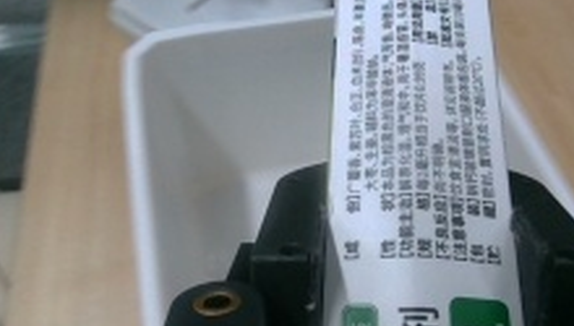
As the crow flies, the bin seen at x=217, y=136 to the box seen at x=423, y=267 is 0.282m.
When point x=50, y=149 and point x=371, y=314 are compared by distance to the camera, the closer is point x=371, y=314.
The estimated depth of the box seen at x=423, y=267 from the camera is 0.079m.
Measured from the camera, the bin seen at x=217, y=136 is 0.352m away.
